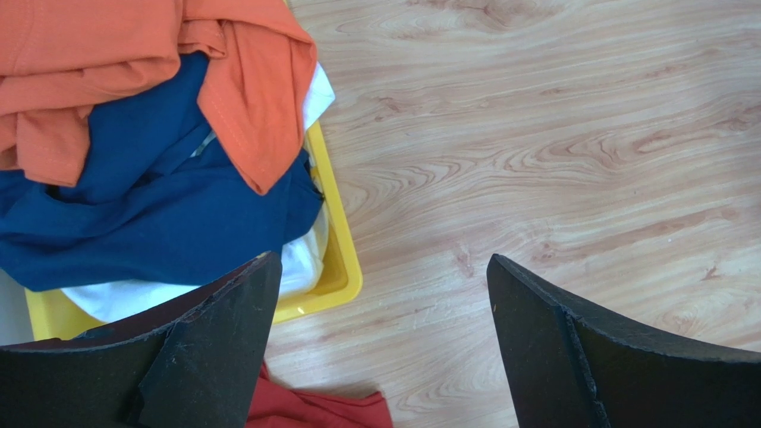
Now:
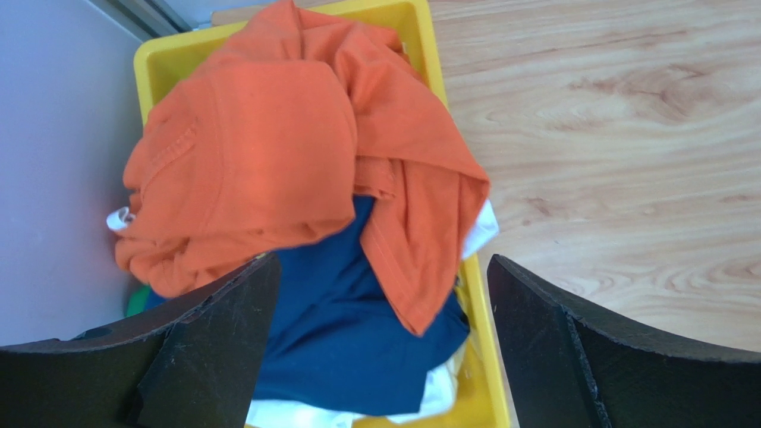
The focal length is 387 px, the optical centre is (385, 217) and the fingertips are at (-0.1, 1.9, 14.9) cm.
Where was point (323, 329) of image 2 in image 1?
[171, 198]
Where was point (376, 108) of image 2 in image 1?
out of view
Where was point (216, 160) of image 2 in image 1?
out of view
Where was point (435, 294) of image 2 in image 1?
[278, 156]
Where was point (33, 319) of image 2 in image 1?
out of view
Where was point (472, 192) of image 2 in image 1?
[302, 57]
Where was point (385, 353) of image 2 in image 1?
[236, 218]
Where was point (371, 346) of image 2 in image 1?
[220, 211]
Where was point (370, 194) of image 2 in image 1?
[199, 49]
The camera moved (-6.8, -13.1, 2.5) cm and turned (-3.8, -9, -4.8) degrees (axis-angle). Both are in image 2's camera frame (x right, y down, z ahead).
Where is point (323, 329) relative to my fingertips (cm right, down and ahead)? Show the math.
In image 1: (171, 198)
Lens distortion: small
With the camera's turn undone = (171, 198) rotated by (3.8, 9, 4.8) degrees = (247, 160)
Parallax in y = 160 − 329 = -169 px
Pixels from centre = 160 − 217 = -57 px
Depth = (focal length × move down − pixels from centre × move ahead) ÷ parallax = (387 × (-13.1) − (-57) × 2.5) ÷ (-169) = (-5069.7 − (-142.5)) ÷ (-169) = -4927.2 ÷ (-169) = 29.2 cm
Right of the camera = (x − centre x) × depth ÷ focal length = (323 − 385) × 29.2 ÷ 387 = -4.7 cm
Down from the camera = (y − centre y) × depth ÷ focal length = (329 − 217) × 29.2 ÷ 387 = 8.5 cm
Offset = (right, down, depth) − fingertips = (-4.7, 8.5, 29.2) − (-0.1, 1.9, 14.9) = (-4.6, 6.6, 14.3) cm
If I closed now, would that point be between the fingertips? no
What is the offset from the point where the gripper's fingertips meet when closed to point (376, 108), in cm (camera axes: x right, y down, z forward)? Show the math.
In image 1: out of view, so can't triangulate
Depth ≈ 26.3 cm
Right of the camera = (x − centre x) × depth ÷ focal length = (376 − 385) × 26.3 ÷ 387 = -0.6 cm
Down from the camera = (y − centre y) × depth ÷ focal length = (108 − 217) × 26.3 ÷ 387 = -7.4 cm
Offset = (right, down, depth) − fingertips = (-0.6, -7.4, 26.3) − (-0.1, 1.9, 14.9) = (-0.5, -9.3, 11.4) cm
If I closed now, would that point be between the fingertips? no
